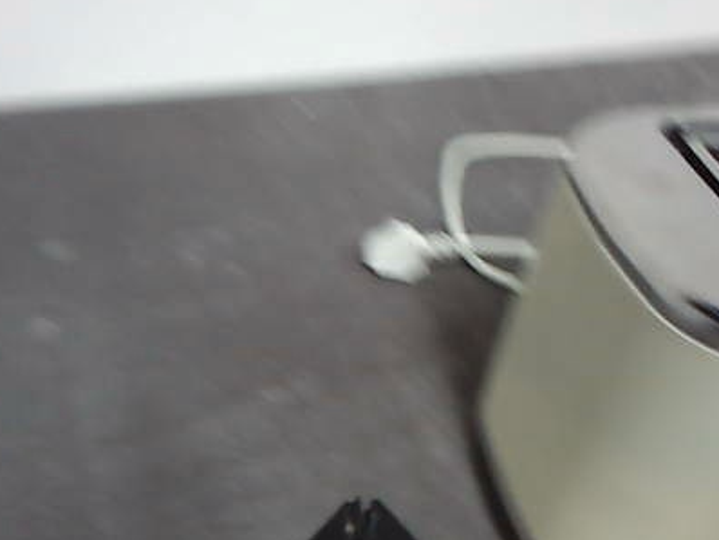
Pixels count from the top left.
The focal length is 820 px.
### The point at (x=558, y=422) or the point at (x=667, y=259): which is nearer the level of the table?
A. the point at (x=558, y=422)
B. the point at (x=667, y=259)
A

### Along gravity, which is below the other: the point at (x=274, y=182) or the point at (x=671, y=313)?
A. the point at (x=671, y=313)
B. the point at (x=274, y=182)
B

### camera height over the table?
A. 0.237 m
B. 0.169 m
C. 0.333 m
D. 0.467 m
C

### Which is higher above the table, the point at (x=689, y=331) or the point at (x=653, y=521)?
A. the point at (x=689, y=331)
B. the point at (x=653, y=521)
A

